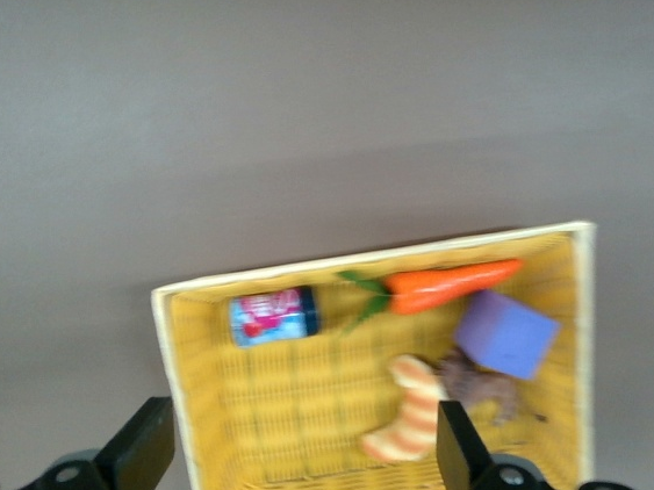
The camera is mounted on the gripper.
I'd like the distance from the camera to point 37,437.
Around 0.462 metres.
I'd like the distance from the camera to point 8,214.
Around 0.424 metres.
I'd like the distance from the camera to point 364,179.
Around 0.441 metres.
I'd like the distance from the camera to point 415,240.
Around 0.455 metres.
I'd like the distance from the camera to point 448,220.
Around 0.454 metres.
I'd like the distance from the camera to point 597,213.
Around 0.464 metres.
